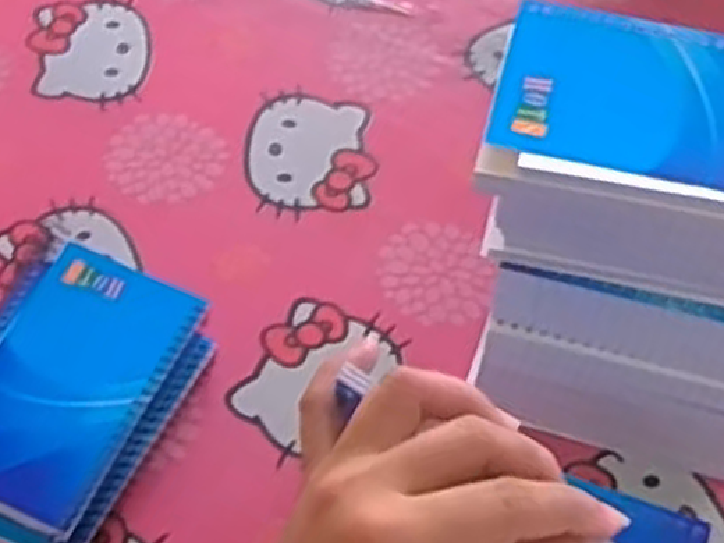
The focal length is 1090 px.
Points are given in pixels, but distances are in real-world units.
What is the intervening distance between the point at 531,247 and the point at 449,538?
16.5 centimetres

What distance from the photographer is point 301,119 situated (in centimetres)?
63.2

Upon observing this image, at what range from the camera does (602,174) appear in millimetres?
401

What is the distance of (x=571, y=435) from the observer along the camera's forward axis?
0.53m

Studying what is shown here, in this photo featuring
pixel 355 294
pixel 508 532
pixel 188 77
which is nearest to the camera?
pixel 508 532

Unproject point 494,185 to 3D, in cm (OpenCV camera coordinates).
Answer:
(5.0, -3.2, 40.9)

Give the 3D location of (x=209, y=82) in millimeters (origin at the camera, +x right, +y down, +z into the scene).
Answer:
(-91, -113, 648)

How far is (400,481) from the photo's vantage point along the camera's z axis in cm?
32.0

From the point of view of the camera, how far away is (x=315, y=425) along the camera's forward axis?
36.7 cm

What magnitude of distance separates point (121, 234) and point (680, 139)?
1.030 ft

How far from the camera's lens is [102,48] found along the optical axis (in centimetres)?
66.3

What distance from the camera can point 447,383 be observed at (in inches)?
13.67

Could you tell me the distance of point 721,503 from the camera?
513 millimetres

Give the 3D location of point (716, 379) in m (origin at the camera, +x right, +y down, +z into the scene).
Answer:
(0.149, 0.045, 0.458)

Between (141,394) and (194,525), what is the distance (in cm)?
6.6

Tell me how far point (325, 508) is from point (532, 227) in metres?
0.17

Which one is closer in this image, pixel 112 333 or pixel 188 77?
pixel 112 333

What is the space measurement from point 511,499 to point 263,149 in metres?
0.35

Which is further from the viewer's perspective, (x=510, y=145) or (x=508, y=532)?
(x=510, y=145)

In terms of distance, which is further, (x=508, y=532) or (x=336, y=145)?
(x=336, y=145)

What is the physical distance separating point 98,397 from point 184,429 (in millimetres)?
45

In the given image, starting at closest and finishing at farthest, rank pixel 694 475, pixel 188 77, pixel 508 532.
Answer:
pixel 508 532
pixel 694 475
pixel 188 77

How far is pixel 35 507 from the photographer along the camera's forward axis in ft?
1.60
